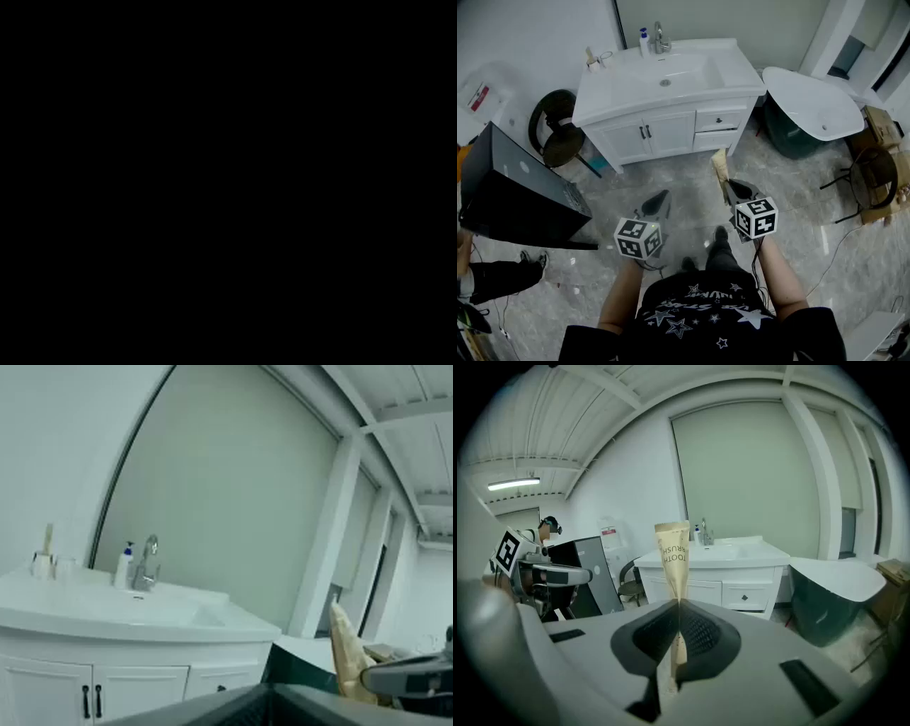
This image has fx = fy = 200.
<question>Please compare the spot at [95, 667] and the packet at pixel [348, 652] and say which is nearer to the camera.
(a) the packet at pixel [348, 652]
(b) the spot at [95, 667]</question>
<answer>a</answer>
<question>Please compare the spot at [394, 624] and the spot at [201, 506] and say which is nearer to the camera.
(a) the spot at [201, 506]
(b) the spot at [394, 624]</question>
<answer>a</answer>
<question>Please compare the spot at [240, 591] and the spot at [143, 684] and say which is nearer to the camera.
(a) the spot at [240, 591]
(b) the spot at [143, 684]</question>
<answer>b</answer>
<question>Please compare the spot at [407, 429] and the spot at [107, 626] and say which is nearer to the camera.
(a) the spot at [407, 429]
(b) the spot at [107, 626]</question>
<answer>b</answer>
